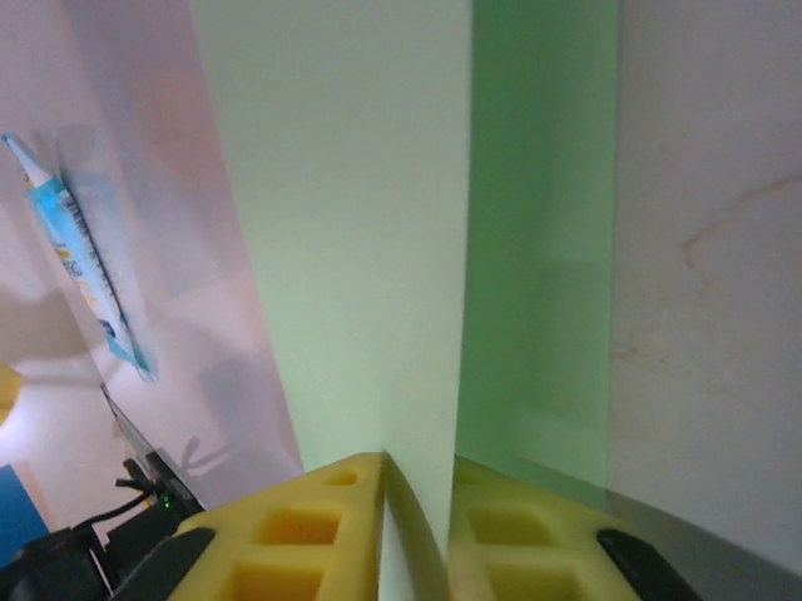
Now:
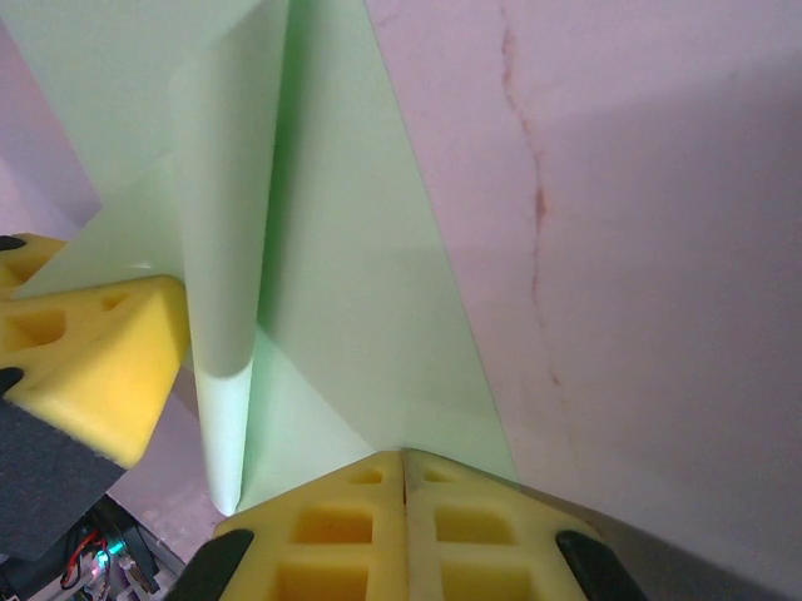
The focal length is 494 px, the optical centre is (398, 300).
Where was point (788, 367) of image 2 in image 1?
out of view
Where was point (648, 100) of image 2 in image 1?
[693, 524]
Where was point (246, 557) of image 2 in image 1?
on the gripper
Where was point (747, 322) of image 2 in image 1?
out of view
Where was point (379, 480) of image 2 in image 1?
on the gripper
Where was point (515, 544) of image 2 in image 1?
on the gripper
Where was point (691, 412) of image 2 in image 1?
out of view
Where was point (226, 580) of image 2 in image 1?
on the gripper
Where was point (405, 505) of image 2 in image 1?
on the gripper
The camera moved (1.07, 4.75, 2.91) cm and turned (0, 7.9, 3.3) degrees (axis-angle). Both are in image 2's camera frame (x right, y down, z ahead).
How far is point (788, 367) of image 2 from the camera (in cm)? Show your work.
Match in image 1: out of view, so can't triangulate
Estimated depth ≈ 4.6 cm
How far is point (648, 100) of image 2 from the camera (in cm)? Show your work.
Match in image 1: (693, 524)
Lens distortion: small
With the camera's turn undone = (693, 524) rotated by (0, -7.9, -3.3) degrees = (618, 494)
Shift in y = 494 - 100 = 394 px
Pixels from centre = 494 - 300 = 194 px
Depth = (focal length × move down - pixels from centre × move ahead) / shift = (494 × 4.75 - 194 × 2.91) / 394 = (2346.5 - 564.54) / 394 = 1781.96 / 394 = 4.5 cm
